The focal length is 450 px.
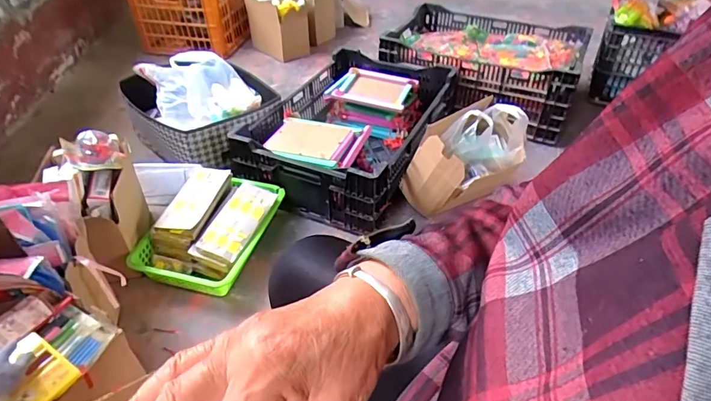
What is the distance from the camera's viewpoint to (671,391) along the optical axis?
147mm

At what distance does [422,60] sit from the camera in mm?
1417

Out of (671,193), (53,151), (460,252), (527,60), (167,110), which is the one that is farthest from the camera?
(527,60)

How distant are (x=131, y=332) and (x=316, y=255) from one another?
60.1cm

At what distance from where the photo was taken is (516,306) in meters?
0.238

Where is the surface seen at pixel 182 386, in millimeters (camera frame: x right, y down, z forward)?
(-83, 89, 216)

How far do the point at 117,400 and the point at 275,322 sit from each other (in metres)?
0.295

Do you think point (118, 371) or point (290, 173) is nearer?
point (118, 371)

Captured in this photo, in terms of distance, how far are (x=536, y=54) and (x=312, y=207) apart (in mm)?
909

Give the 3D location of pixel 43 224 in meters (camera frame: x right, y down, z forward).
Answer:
(-0.500, 0.039, 0.718)

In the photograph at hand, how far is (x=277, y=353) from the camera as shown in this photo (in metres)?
0.214

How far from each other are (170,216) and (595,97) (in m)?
1.422

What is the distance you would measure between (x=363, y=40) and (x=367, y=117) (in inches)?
33.69

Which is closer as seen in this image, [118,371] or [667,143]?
[667,143]

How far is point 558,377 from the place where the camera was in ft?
0.619

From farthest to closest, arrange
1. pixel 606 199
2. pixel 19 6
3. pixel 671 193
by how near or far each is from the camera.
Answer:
pixel 19 6, pixel 606 199, pixel 671 193

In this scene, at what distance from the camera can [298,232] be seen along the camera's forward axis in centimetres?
113.5

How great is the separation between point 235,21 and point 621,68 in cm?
157.3

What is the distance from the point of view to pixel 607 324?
0.587 feet

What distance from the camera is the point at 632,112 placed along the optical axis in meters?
0.215

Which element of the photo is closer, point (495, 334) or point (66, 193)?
point (495, 334)

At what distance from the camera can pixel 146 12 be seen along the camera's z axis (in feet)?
6.815

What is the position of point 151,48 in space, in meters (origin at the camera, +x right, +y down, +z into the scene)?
(-0.998, -0.745, 2.188)
